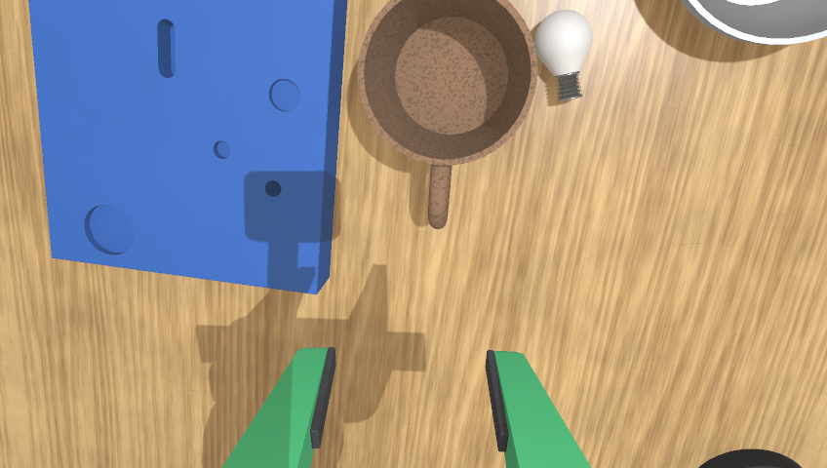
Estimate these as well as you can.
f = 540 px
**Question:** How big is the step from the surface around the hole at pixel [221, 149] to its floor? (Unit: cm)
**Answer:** 0.6 cm

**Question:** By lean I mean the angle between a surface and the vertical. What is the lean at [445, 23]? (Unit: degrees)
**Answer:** 89 deg

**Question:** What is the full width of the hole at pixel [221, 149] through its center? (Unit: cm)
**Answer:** 1.1 cm

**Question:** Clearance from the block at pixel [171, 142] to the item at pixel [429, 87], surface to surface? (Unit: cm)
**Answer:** 2.7 cm

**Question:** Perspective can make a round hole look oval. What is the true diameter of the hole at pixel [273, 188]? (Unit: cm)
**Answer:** 1.0 cm

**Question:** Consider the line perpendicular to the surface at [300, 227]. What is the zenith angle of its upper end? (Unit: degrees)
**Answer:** 0 deg

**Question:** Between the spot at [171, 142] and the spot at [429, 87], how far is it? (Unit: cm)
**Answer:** 15.5 cm

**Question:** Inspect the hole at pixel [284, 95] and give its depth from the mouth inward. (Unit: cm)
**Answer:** 0.4 cm

